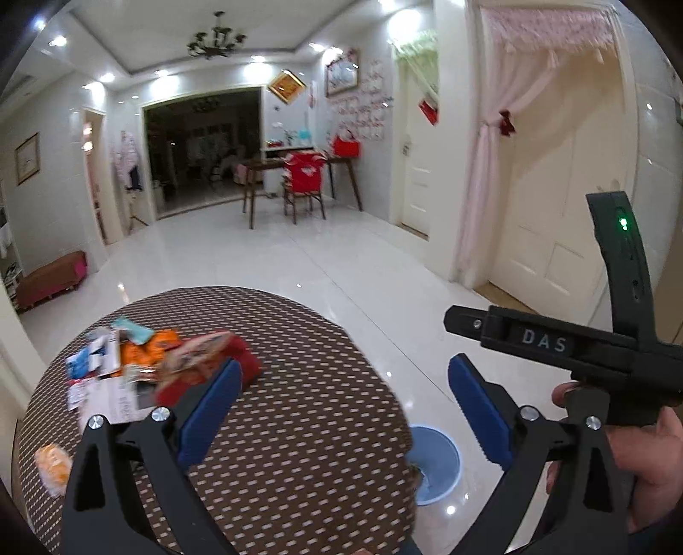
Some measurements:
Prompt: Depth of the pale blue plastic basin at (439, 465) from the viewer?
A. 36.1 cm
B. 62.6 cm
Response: B

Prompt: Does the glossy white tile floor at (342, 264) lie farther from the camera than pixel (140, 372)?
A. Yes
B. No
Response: A

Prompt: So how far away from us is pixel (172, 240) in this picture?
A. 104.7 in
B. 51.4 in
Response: A

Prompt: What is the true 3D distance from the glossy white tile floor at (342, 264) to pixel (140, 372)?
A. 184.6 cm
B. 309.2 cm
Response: A

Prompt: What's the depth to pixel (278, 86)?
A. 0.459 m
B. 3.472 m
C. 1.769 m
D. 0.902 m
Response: B

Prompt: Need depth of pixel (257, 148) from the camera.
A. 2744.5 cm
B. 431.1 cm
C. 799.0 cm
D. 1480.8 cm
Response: B

